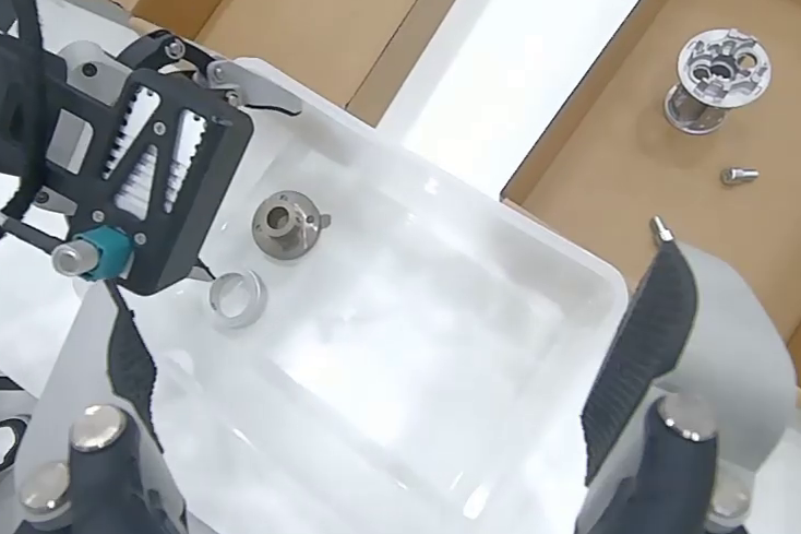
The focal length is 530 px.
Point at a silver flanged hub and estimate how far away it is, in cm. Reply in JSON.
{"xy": [722, 69], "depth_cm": 34.2}
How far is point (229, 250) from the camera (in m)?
0.427
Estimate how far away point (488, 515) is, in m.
0.354
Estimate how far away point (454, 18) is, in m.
0.443
